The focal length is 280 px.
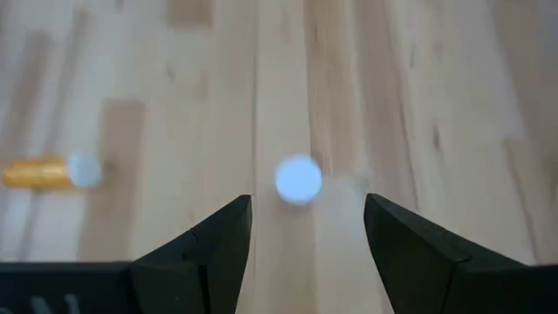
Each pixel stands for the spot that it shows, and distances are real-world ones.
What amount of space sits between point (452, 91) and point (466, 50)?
0.146 feet

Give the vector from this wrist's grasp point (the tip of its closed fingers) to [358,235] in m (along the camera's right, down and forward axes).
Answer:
(0.044, 0.038, 0.094)

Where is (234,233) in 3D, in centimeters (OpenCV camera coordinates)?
(-1.4, 2.1, 7.9)

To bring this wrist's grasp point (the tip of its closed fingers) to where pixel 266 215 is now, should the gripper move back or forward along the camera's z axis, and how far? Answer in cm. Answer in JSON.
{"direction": "forward", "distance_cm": 10.0}

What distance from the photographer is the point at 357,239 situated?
0.202 metres

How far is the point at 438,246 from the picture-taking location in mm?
65

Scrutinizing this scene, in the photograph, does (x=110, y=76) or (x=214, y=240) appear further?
(x=110, y=76)

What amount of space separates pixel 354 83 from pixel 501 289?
0.211 m

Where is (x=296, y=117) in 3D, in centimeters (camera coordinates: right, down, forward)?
(1.1, -3.3, 23.1)

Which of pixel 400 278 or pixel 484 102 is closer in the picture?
pixel 400 278

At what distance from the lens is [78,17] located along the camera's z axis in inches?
10.47

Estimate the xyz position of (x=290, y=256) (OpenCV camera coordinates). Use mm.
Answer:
(6, 70, 200)

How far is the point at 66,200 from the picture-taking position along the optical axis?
0.706 ft

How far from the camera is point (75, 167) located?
0.201 m

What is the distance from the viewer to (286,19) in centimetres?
25.9

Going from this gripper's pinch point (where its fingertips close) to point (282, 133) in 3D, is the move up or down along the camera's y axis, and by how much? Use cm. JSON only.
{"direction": "up", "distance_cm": 3.9}

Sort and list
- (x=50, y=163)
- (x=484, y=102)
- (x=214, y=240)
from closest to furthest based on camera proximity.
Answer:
(x=214, y=240) < (x=50, y=163) < (x=484, y=102)

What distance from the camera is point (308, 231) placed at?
20.5cm

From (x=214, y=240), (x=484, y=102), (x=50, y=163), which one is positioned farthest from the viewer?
(x=484, y=102)

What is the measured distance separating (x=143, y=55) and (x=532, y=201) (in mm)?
338

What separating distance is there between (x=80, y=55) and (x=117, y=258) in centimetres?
18.5

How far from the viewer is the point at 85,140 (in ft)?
0.751

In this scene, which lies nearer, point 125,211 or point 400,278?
point 400,278

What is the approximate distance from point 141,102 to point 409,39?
241 millimetres

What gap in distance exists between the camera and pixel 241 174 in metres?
0.218

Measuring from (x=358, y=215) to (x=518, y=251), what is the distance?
0.114m

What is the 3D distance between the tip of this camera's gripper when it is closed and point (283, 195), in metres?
0.042
